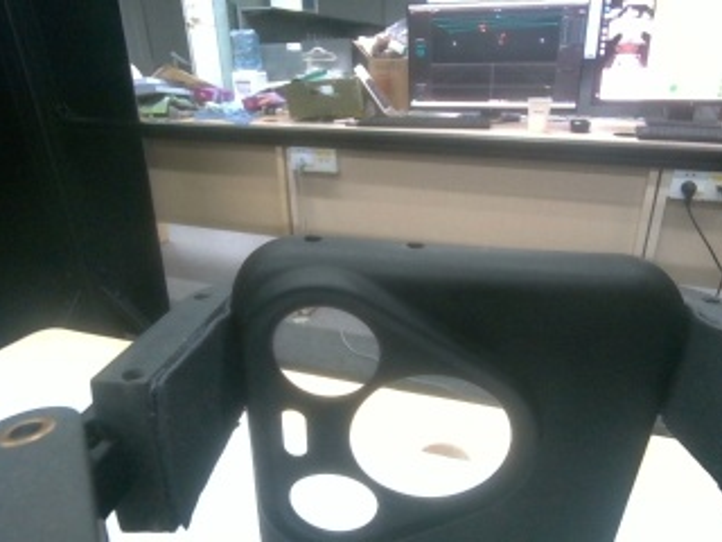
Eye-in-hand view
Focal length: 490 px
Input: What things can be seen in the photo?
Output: Phone case, gripper, monitors, keyboards, cup, boxes, desk, power sockets
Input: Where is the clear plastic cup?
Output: On the desk, in front of the monitors
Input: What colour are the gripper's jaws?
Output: Black
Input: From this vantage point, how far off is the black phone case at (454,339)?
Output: 80 mm
